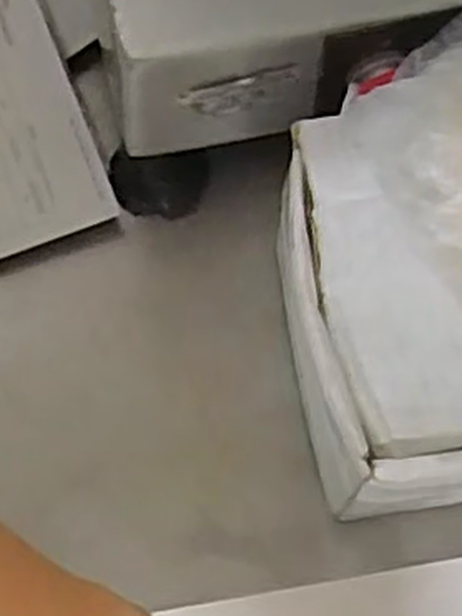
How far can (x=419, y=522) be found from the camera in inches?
15.75

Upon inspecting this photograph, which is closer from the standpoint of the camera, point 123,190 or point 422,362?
point 422,362

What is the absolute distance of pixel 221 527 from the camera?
0.40 meters

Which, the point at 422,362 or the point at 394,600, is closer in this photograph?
the point at 422,362

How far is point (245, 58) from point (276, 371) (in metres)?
0.14

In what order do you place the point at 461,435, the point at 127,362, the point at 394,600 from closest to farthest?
the point at 461,435, the point at 394,600, the point at 127,362

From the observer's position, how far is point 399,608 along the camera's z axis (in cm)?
38.1

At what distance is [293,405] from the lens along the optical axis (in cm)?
41.8

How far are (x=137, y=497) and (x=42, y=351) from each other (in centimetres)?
8.0

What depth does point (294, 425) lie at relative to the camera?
0.41 meters

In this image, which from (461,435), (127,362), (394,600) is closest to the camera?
(461,435)

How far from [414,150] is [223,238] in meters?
0.14

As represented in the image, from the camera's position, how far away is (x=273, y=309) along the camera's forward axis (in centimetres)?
43.2

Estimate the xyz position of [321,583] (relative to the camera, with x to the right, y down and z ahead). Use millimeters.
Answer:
(37, 111, 383)

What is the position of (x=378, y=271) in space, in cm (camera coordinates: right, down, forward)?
(5.5, -1.4, 35.0)

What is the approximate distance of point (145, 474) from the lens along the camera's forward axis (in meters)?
0.41

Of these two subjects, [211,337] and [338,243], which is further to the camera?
[211,337]

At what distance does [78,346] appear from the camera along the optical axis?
1.419 ft

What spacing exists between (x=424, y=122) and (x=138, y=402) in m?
0.18

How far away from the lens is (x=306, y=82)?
1.284ft

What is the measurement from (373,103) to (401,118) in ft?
0.05

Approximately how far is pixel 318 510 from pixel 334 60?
18.6cm

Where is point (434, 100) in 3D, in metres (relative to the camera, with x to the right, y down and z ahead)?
(0.069, -0.070, 0.317)
